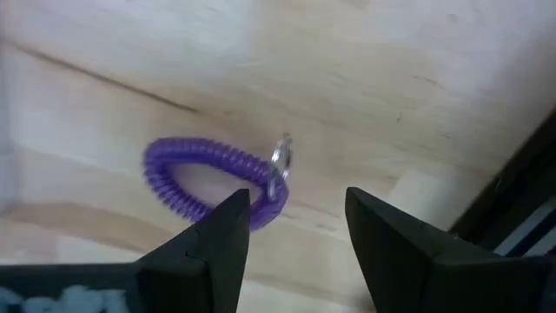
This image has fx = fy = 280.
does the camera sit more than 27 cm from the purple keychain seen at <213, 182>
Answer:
No.
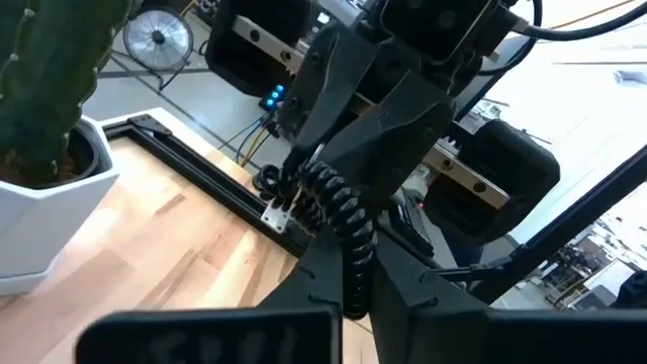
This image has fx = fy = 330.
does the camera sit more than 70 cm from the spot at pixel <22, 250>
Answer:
No.
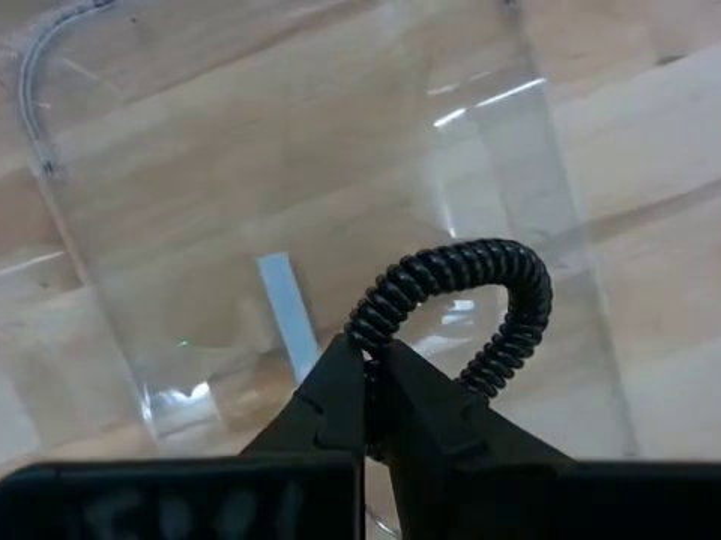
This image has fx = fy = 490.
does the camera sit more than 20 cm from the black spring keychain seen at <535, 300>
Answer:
No.
